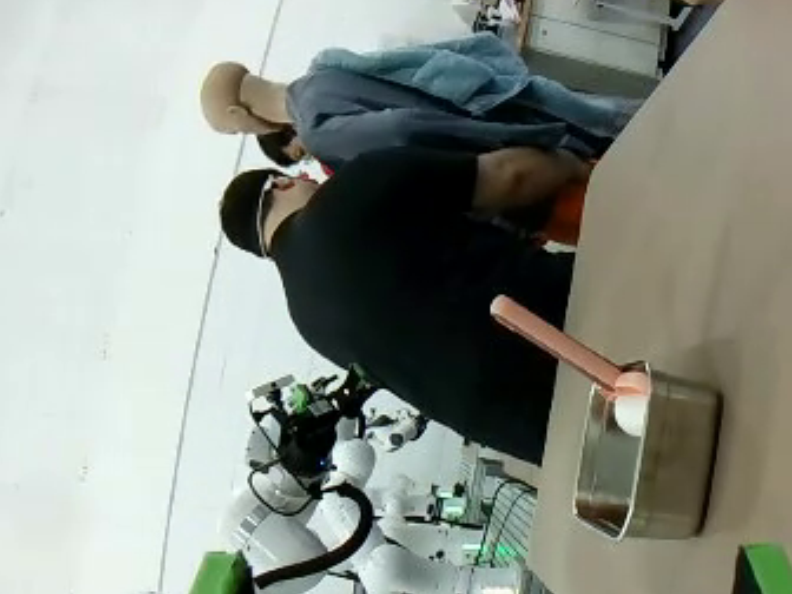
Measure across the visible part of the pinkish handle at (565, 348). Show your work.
Physical size ≈ 10.7 cm
Edges: (494, 304), (616, 380)
Apparent size = √((616 − 494)² + (380 − 304)²) = 144 px
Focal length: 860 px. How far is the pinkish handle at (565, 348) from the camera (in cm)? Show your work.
Depth = focal length × physical size ÷ apparent size = 860 × 10.7 ÷ 144 = 63.9 cm
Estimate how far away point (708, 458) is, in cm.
56.6
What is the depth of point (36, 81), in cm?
408.3
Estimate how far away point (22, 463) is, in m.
4.017
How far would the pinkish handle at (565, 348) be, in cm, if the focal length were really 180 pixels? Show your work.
Depth = focal length × physical size ÷ apparent size = 180 × 10.7 ÷ 144 = 13.4 cm
